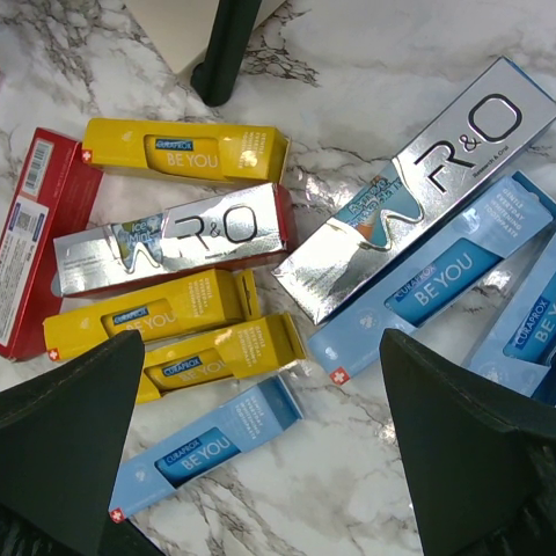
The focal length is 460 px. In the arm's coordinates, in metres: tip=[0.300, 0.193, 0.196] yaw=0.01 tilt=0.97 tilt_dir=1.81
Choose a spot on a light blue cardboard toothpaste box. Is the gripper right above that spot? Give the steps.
Light blue cardboard toothpaste box: at (512, 211)
Spot straight below the gripper: (343, 324)
Gap right in the picture ≈ 0.100 m
Gap up in the picture ≈ 0.065 m
Picture right, in the arm's axes = (cos(yaw), sin(yaw)) = (cos(0.01), sin(0.01)) = (1.000, 0.010)
Picture up, in the arm's axes = (-sin(yaw), cos(yaw)) = (-0.010, 1.000)
Move = gap right · picture right + gap up · picture up = 0.100 · (1.000, 0.010) + 0.065 · (-0.010, 1.000) = (0.099, 0.066) m
Target = tip + move = (0.300, 0.193) + (0.099, 0.066) = (0.399, 0.259) m
Distance to move = √(0.099² + 0.066²) = 0.119 m
Lined up (within 0.02 m)? 0.119 ≥ 0.02, so no
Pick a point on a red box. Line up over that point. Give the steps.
Red box: at (57, 191)
Spot straight below the gripper: (343, 324)
Gap right in the picture ≈ -0.222 m
Gap up in the picture ≈ 0.105 m
Picture right, in the arm's axes = (cos(yaw), sin(yaw)) = (cos(0.01), sin(0.01)) = (1.000, 0.010)
Picture up, in the arm's axes = (-sin(yaw), cos(yaw)) = (-0.010, 1.000)
Move = gap right · picture right + gap up · picture up = -0.222 · (1.000, 0.010) + 0.105 · (-0.010, 1.000) = (-0.223, 0.103) m
Target = tip + move = (0.300, 0.193) + (-0.223, 0.103) = (0.077, 0.296) m
Distance to move = √((-0.223)² + 0.103²) = 0.246 m
Lined up before moving (within 0.02 m)? 0.246 ≥ 0.02, so no
